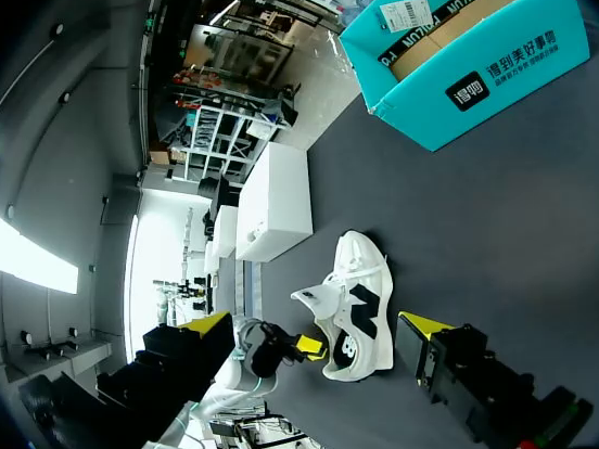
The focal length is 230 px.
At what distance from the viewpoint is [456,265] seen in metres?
0.275

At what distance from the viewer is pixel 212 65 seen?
3.871 m

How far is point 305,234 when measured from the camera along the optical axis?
660 millimetres

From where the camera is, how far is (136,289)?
3645mm

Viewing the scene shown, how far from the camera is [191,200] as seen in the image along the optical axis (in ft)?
15.131

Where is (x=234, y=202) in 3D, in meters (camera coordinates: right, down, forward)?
(-1.102, -0.382, 3.771)

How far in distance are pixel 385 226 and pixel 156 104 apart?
146.60 inches

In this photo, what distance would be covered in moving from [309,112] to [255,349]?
9.507ft

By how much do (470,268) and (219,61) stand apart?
5.522 metres

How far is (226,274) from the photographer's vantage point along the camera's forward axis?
188.0 centimetres

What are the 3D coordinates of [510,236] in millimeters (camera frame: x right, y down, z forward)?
(274, 13, 202)

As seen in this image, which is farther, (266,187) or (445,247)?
(266,187)

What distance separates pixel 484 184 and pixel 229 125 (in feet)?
14.200

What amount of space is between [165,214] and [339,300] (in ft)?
16.285

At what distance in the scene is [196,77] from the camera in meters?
2.588

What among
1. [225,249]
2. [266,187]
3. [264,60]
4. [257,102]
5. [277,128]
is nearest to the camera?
[266,187]

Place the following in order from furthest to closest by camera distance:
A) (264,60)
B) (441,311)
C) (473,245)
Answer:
(264,60)
(441,311)
(473,245)

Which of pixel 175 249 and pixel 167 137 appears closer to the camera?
pixel 167 137

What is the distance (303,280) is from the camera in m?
0.677

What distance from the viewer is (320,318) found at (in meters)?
0.326

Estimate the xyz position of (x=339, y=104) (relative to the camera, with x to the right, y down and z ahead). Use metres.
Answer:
(0.394, -1.262, 2.130)

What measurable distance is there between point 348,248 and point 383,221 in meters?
0.088

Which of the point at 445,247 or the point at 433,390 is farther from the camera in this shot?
the point at 445,247
